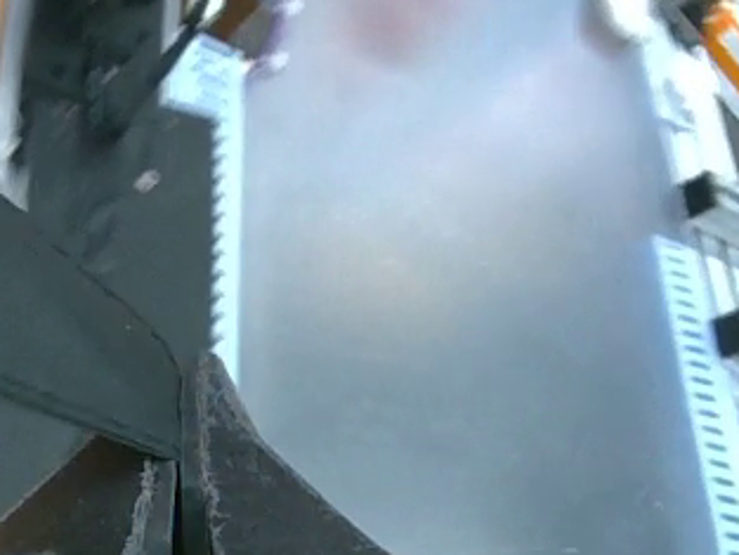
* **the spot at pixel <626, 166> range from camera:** 76.4 cm.
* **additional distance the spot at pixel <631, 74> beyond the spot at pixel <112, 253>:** 38.9 cm.
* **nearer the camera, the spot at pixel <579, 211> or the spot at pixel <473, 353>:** The spot at pixel <473, 353>.
